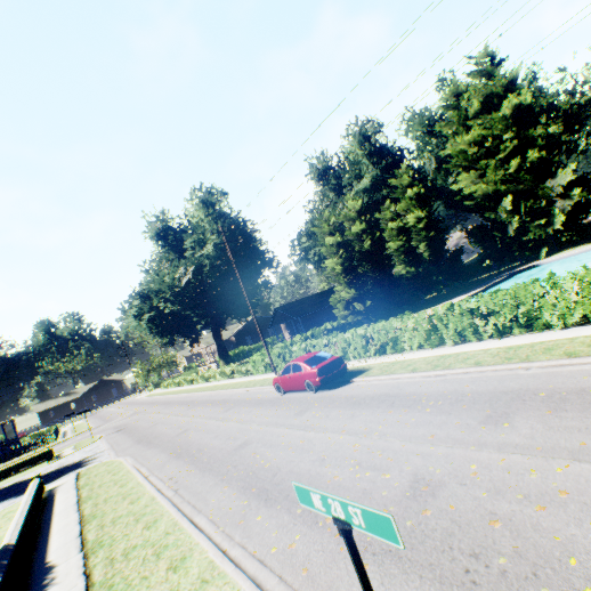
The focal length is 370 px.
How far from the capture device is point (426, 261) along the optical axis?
144ft

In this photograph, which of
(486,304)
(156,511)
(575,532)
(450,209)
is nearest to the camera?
(575,532)

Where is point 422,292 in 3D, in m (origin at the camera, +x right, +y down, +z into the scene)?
(14.72, -0.28, 42.02)

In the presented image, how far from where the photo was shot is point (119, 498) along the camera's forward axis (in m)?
11.9

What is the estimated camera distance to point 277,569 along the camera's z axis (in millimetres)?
5615

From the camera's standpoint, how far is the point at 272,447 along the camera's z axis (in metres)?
11.4

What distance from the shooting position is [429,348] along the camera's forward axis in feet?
54.4

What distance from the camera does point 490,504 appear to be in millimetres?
5240

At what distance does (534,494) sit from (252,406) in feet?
50.8

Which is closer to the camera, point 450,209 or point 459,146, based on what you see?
point 459,146

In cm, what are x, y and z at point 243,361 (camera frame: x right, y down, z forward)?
(-853, 1090, 6007)

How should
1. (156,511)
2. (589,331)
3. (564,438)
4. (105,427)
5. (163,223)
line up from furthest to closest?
(163,223), (105,427), (589,331), (156,511), (564,438)

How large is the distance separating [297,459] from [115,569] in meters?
4.56

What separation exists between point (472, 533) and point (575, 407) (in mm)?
3894

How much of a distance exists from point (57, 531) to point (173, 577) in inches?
288

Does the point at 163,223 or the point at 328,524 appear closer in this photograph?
the point at 328,524

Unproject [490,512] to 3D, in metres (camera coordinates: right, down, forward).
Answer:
(2.77, 3.10, 5.08)

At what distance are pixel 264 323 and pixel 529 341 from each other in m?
60.8

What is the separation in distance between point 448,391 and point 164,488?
927 cm

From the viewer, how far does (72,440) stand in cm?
3630

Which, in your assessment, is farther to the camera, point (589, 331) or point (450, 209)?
point (450, 209)

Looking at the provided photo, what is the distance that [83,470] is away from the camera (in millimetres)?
18693

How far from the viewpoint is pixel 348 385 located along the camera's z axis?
1600cm
